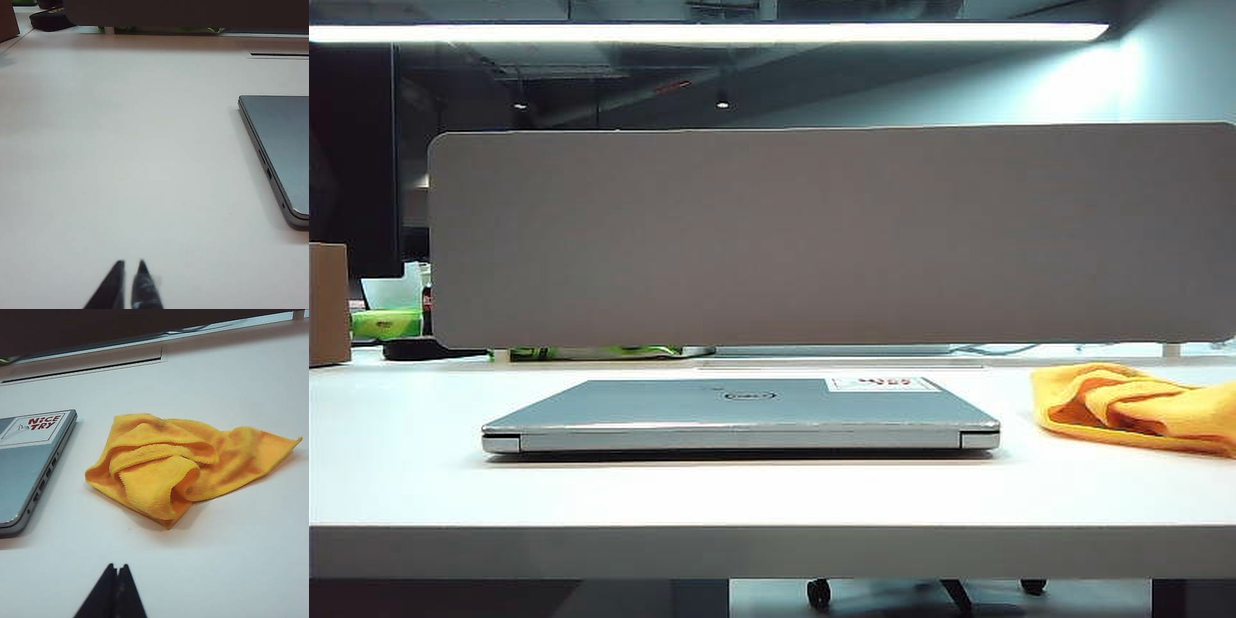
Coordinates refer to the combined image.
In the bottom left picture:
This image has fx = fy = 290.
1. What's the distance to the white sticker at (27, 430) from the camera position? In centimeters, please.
Approx. 41.4 centimeters.
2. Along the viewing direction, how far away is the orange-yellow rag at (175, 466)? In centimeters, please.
Approx. 26.9 centimeters.
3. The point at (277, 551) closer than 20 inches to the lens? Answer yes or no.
Yes.
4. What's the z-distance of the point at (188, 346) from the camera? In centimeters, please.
Approx. 66.8 centimeters.
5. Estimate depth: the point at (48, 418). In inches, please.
Approx. 17.0 inches.
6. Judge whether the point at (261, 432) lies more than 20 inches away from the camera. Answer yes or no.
No.
